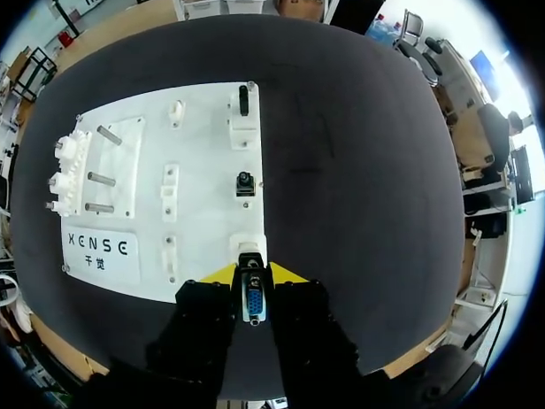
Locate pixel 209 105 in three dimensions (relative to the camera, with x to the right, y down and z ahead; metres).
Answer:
(-0.071, -0.112, 0.183)

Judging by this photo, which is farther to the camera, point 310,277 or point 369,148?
point 369,148

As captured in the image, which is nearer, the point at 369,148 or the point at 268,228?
the point at 268,228

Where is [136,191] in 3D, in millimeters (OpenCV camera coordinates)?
(-145, -13, 163)

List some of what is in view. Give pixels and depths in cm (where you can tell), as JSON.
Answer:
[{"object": "board", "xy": [202, 151], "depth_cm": 17.8}, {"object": "blue-faced multi-pin plug", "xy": [252, 304], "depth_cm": 9.4}, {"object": "small black socket", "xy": [246, 181], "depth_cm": 15.9}, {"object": "white socket block", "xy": [247, 247]}, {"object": "black connector", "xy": [243, 100], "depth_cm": 14.4}]

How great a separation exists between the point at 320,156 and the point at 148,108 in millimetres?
220

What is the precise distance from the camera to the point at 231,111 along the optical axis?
16.6 centimetres

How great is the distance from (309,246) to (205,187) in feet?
0.402

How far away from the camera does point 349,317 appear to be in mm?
194

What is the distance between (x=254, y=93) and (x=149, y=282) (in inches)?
9.66

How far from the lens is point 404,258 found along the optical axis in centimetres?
21.3

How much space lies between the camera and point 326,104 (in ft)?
0.700

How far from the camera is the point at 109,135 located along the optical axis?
0.435 ft

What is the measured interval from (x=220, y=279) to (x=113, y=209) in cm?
16.4

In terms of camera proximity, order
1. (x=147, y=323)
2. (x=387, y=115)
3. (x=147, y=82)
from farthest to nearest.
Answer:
1. (x=387, y=115)
2. (x=147, y=82)
3. (x=147, y=323)

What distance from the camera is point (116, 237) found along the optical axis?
15.3 centimetres

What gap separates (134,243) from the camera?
0.515ft

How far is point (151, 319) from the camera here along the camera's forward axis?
0.515ft
